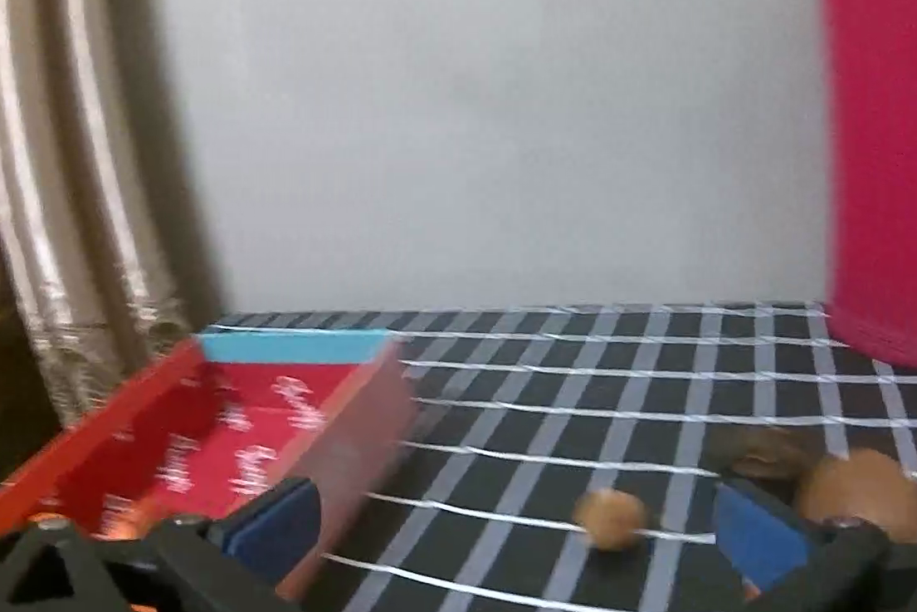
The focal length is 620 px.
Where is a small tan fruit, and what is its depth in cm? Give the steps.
Location: (611, 517)
Edges: (593, 491), (632, 544)
Size in pixels = √((632 − 593)² + (544 − 491)²) = 66 px
Physical size ≈ 2.8 cm
Depth = focal length × physical size ÷ size in pixels = 620 × 2.8 ÷ 66 = 26.3 cm
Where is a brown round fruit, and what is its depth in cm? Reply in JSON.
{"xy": [860, 492], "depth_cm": 19.7}
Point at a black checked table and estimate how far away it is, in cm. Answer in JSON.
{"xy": [616, 389], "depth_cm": 37.5}
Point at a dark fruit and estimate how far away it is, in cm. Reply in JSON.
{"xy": [757, 452], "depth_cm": 25.7}
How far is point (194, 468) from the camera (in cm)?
34.9
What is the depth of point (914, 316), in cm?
32.5
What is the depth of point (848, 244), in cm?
35.5
